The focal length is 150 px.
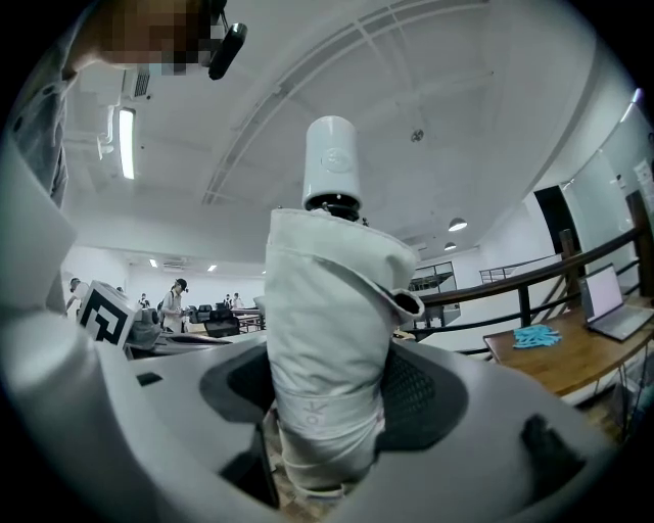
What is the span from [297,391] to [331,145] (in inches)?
5.31

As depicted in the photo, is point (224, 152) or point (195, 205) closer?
point (224, 152)

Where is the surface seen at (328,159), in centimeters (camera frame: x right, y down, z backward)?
(0.0, -5.7, -7.7)

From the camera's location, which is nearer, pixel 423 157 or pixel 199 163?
pixel 199 163

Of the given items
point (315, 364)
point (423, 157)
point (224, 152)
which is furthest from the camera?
point (423, 157)

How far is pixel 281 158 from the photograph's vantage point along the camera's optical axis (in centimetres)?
250.4

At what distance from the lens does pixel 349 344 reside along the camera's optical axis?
0.063 m

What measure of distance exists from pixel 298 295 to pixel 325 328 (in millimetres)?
18

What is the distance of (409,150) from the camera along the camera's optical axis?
8.145ft

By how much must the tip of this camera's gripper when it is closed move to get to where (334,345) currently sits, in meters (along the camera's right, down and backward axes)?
(0.009, -0.016, 0.044)

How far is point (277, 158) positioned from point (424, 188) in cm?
354.5

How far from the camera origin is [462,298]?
0.772m

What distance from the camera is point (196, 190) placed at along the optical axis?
2.517m

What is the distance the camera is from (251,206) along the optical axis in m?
3.585

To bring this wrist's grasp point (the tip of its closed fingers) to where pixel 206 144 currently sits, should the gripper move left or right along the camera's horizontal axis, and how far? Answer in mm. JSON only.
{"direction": "left", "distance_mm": 1954}

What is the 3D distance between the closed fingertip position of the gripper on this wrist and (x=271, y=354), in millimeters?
44

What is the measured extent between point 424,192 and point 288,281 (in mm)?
4678

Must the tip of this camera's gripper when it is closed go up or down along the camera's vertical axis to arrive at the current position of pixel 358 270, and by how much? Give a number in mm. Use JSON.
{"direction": "up", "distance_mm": 49}

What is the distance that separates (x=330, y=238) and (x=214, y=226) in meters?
4.310

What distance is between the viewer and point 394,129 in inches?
82.32

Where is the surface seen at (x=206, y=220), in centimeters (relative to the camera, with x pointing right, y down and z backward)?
(-293.4, -98.6, -307.5)

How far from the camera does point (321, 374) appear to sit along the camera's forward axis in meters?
0.062

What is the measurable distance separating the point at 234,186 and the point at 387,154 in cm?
325.8

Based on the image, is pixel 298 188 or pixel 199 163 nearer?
pixel 199 163

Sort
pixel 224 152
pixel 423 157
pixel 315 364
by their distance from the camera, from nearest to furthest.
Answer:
pixel 315 364, pixel 224 152, pixel 423 157

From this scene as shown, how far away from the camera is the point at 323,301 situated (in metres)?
0.061

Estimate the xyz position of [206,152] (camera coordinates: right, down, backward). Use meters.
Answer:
(-2.049, -1.822, -1.859)
